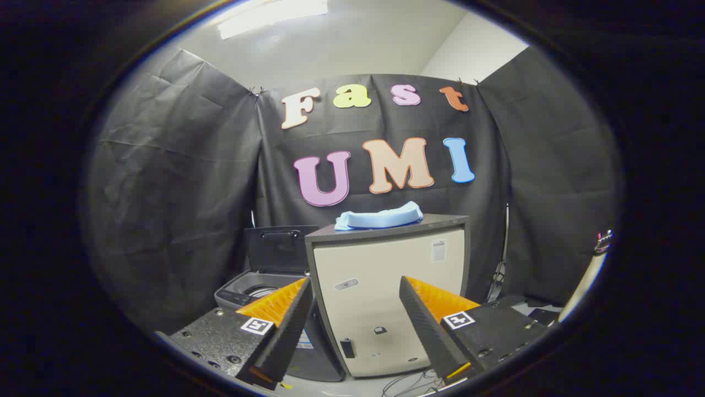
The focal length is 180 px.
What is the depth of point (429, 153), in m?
0.838
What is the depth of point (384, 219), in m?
0.375
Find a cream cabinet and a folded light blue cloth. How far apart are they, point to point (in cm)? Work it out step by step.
Cream cabinet: pixel (388, 298), depth ≈ 36.3 cm
Folded light blue cloth: pixel (380, 216), depth ≈ 37.6 cm
Difference in the image plane ≈ 21.9 cm
Depth difference = 37.6 − 36.3 = 1.3 cm
Straight-line distance = √(difference in the image plane² + depth difference²) = √(21.9² + 1.3²) = 21.9 cm
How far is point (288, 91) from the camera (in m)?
0.847
